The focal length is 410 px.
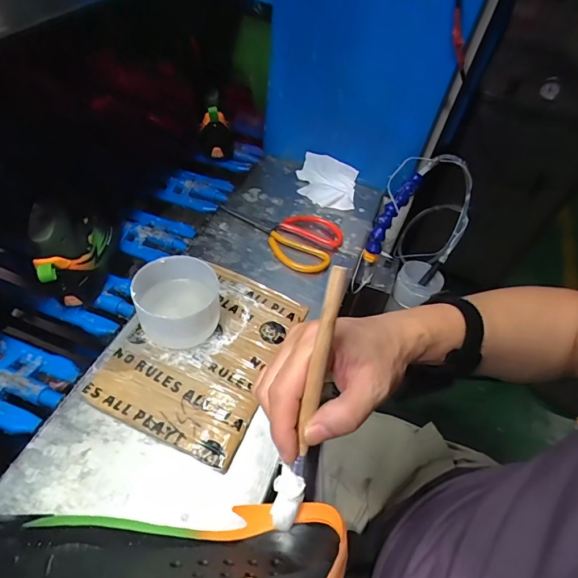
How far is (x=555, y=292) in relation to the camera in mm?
387

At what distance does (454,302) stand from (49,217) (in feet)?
1.506

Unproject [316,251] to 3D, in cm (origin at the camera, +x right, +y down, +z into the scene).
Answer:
(4.3, -5.9, 63.0)

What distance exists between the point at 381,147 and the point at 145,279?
0.564 meters

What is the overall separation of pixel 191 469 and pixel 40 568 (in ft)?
0.677

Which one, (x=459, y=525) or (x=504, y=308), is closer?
(x=459, y=525)

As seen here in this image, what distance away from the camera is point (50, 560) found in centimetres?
21.5

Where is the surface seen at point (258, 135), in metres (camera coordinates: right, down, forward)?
(-0.070, -0.355, 0.934)

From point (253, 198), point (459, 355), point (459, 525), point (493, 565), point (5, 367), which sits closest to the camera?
point (493, 565)

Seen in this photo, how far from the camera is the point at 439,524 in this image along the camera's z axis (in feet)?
1.044

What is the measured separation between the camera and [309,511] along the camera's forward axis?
11.03 inches

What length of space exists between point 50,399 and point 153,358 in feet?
0.419

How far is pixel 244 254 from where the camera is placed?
23.86 inches

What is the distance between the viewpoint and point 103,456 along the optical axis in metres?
0.404

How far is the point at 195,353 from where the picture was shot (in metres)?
0.481

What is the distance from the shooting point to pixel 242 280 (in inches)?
22.04

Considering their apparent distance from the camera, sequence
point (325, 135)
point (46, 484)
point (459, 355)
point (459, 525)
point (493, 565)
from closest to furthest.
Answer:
point (493, 565)
point (459, 525)
point (459, 355)
point (46, 484)
point (325, 135)

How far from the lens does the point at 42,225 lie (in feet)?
1.554

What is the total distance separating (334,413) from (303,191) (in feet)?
1.795

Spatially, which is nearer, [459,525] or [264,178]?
[459,525]

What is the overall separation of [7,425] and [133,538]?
29.7cm

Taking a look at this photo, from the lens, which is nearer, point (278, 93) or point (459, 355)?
point (459, 355)

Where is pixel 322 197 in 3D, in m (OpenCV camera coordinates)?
(0.059, -0.163, 0.717)
